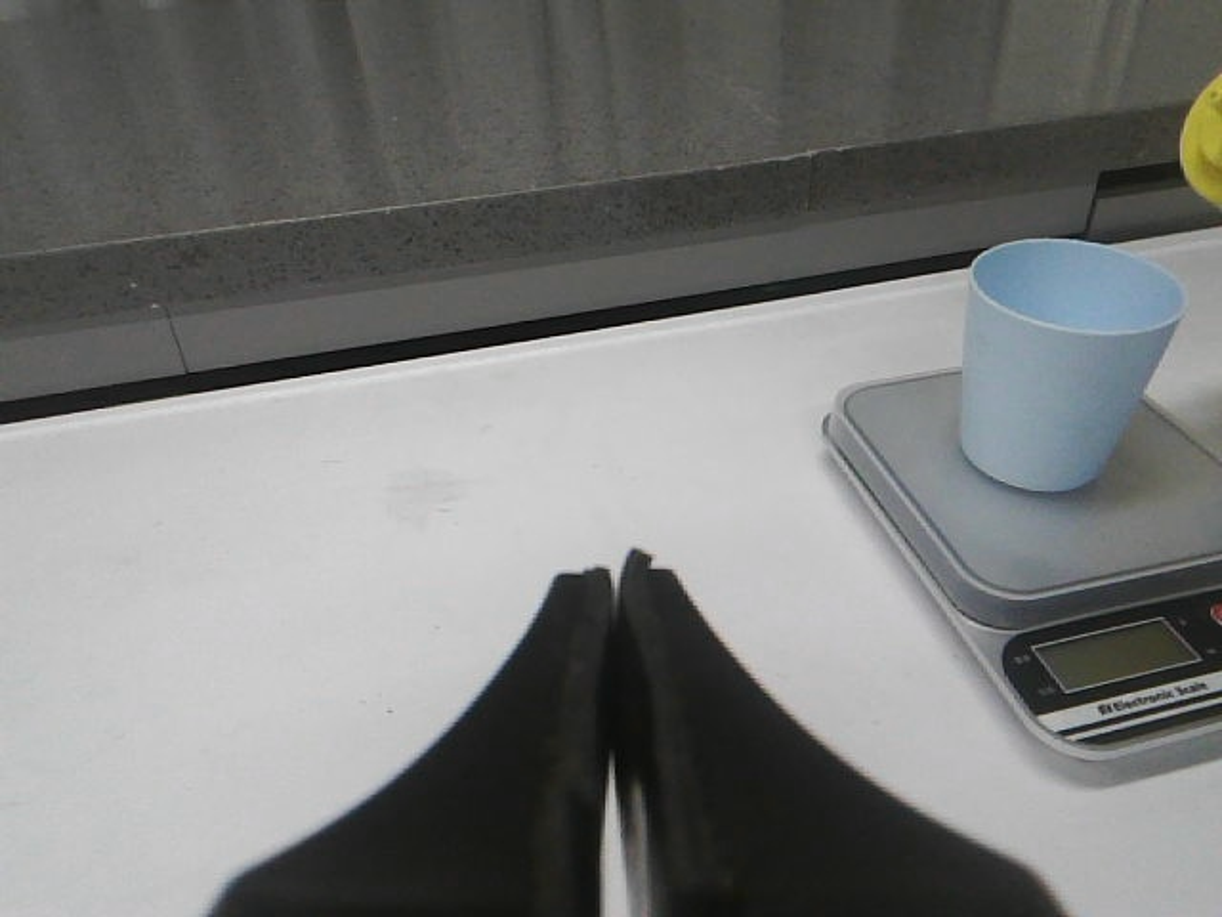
Q: If the camera pans left, will the scale near (1083, 593) drift toward the middle of the frame?
A: No
Q: To move the cup off the picture by the shortest route, should it be slid right or left?
A: Right
